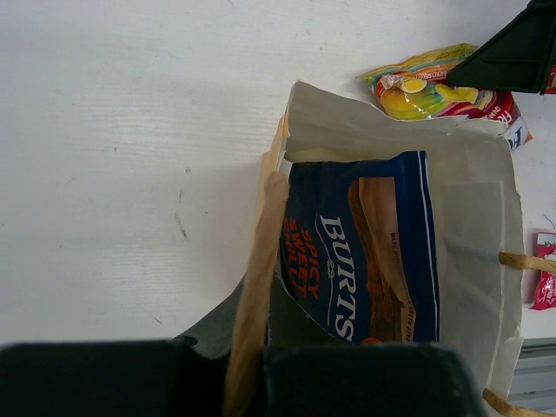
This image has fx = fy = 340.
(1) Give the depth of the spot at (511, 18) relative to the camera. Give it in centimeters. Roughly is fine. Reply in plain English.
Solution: Looking through the camera, the spot at (511, 18) is about 35 centimetres away.
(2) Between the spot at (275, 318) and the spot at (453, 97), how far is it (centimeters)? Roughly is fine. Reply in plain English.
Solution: Measured in 3D, the distance from the spot at (453, 97) to the spot at (275, 318) is 30 centimetres.
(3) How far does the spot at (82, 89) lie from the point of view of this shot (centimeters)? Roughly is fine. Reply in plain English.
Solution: The spot at (82, 89) lies at roughly 28 centimetres from the camera.
